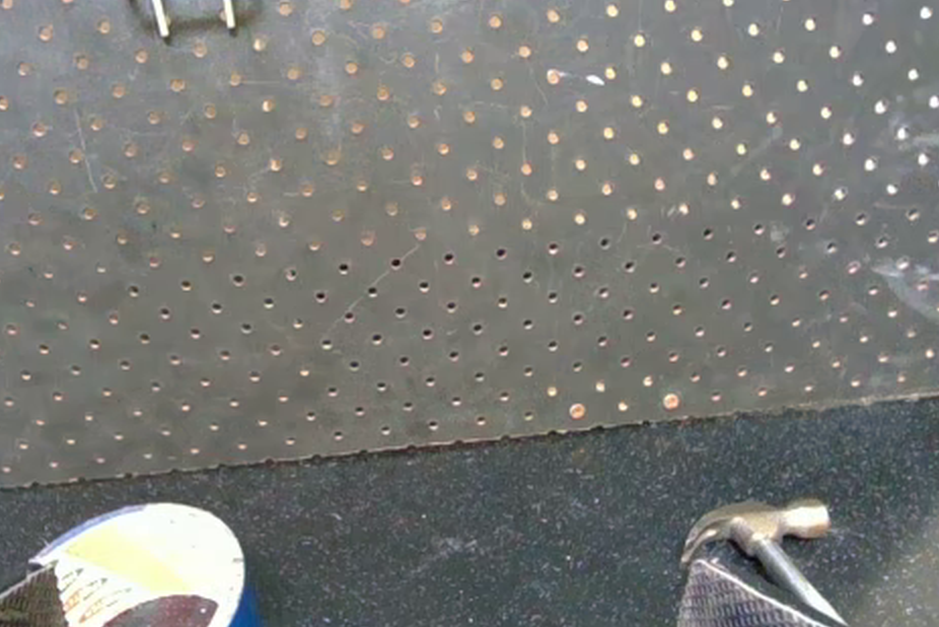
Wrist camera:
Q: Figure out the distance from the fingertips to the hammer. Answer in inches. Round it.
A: 9 inches.
